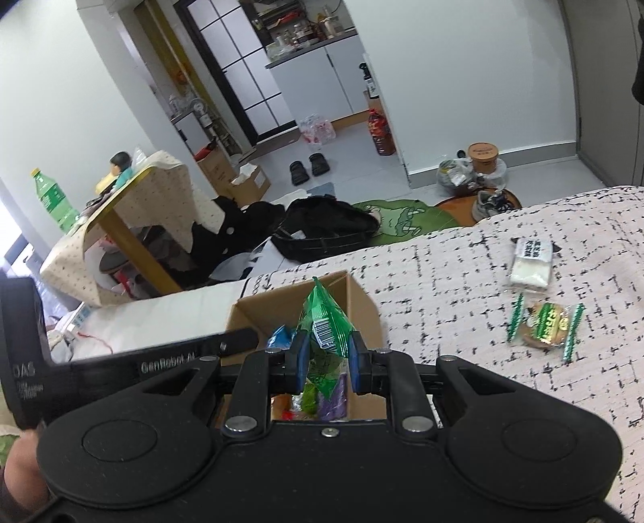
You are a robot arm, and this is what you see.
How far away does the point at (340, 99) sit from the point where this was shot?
218.7 cm
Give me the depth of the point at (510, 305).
30.6 cm
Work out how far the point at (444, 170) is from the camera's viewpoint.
112.8 cm
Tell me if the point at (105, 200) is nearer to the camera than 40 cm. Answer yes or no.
no
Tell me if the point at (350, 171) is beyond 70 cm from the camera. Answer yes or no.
yes
